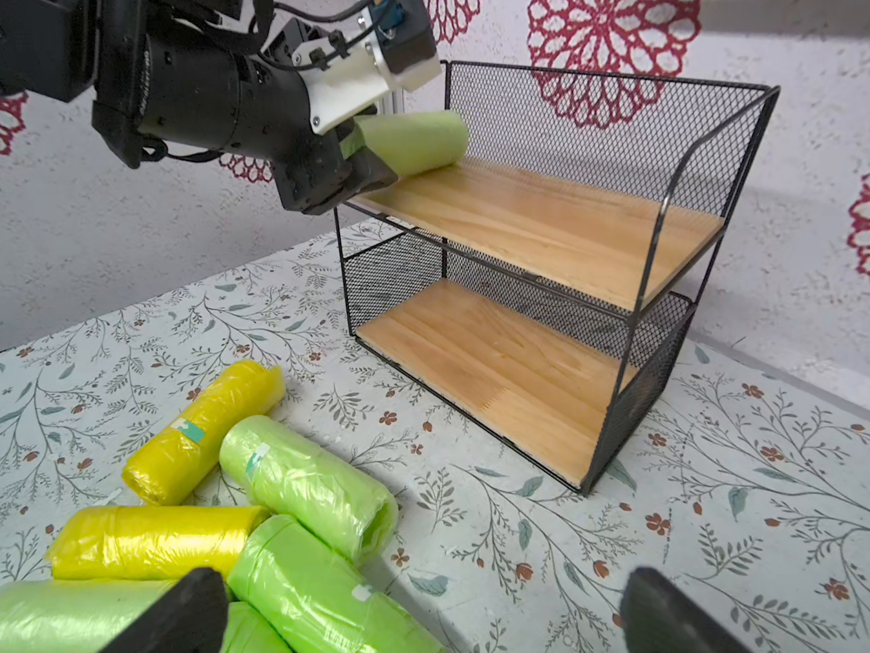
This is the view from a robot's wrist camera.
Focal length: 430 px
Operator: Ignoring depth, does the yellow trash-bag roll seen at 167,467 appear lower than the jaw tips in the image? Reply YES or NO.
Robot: NO
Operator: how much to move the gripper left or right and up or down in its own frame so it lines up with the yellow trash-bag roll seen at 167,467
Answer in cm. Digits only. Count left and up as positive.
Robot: (20, -14)
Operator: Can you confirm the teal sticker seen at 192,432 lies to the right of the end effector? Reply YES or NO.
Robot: NO
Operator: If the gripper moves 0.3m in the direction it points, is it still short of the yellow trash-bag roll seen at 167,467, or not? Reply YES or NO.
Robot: NO
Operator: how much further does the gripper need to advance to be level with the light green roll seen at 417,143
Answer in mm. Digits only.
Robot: 370
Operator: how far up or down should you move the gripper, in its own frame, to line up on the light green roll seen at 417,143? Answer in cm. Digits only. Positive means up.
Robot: 7
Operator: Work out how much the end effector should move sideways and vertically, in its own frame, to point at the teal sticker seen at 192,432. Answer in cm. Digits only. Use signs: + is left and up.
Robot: (19, -13)
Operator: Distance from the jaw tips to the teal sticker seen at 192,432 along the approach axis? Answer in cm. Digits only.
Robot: 22
